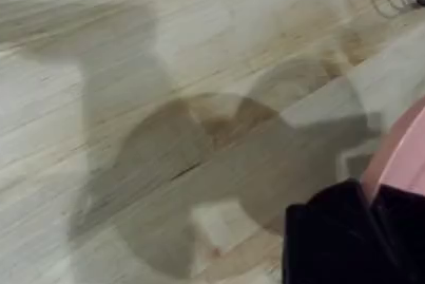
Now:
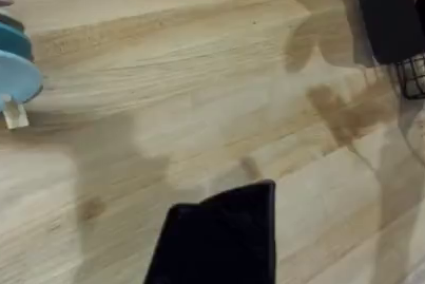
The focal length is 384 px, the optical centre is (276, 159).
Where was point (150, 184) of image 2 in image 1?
[68, 155]
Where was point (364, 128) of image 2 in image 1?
[364, 50]
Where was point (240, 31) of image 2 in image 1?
out of view
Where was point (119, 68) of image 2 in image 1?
out of view
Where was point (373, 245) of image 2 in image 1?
hidden
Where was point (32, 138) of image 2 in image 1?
out of view
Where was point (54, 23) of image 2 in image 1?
out of view
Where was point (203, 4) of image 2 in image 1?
out of view
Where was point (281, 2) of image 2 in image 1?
out of view
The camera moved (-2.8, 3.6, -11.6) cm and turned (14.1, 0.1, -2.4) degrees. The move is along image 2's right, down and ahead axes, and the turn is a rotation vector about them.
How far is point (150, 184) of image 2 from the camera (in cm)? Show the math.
In image 1: (68, 155)
Lens distortion: small
With the camera's turn undone = (68, 155) rotated by (-14.1, -0.1, 2.4) degrees = (60, 242)
Parallax in x = 60 - 150 = -90 px
Pixels from centre = 60 - 276 = -216 px
Depth = (focal length * move right - pixels from centre * move ahead) / parallax = (384 * (-2.8) - (-216) * (-11.6)) / (-90) = (-1075.2 - 2505.6) / (-90) = -3580.8 / (-90) = 39.8 cm
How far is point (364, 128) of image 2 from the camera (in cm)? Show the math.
In image 1: (364, 50)
Lens distortion: small
With the camera's turn undone = (364, 50) rotated by (-14.1, -0.1, 2.4) degrees = (362, 151)
Parallax in y = 151 - 128 = 23 px
Pixels from centre = 151 - 159 = -8 px
Depth = (focal length * move down - pixels from centre * move ahead) / parallax = (384 * 3.6 - (-8) * (-11.6)) / 23 = (1382.4 - 92.8) / 23 = 1289.6 / 23 = 56.1 cm
